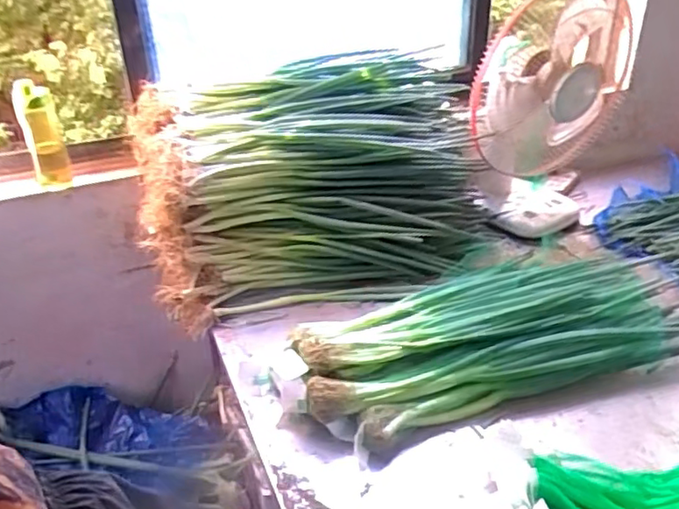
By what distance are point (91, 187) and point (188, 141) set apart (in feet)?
0.851

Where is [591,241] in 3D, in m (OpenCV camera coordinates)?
(0.555, -0.029, 1.334)

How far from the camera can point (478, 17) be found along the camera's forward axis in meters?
1.532

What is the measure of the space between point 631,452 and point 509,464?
207 millimetres

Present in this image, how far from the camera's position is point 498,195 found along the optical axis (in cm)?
140.9

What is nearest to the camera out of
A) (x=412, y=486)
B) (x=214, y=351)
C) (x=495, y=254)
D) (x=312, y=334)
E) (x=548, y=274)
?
(x=412, y=486)

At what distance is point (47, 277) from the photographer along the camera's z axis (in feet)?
4.216

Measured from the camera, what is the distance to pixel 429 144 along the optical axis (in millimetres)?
1251

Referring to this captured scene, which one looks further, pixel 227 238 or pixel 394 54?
pixel 394 54

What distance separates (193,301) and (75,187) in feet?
1.164

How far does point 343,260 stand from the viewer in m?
1.240

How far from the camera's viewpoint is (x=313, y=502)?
812mm

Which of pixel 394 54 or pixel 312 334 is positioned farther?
pixel 394 54

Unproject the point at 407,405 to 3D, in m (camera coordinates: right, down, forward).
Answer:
(0.102, 0.224, 0.898)

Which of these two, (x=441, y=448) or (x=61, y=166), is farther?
(x=61, y=166)

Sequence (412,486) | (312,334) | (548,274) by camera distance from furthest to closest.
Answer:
(548,274) > (312,334) > (412,486)

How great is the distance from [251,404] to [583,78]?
37.57 inches

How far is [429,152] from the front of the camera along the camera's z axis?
4.100 ft

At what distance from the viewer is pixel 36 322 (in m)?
1.349

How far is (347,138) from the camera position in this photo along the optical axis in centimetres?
119.2

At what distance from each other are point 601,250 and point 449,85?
1.572ft

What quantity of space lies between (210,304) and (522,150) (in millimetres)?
787

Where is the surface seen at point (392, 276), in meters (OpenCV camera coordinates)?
(0.108, 0.045, 1.244)
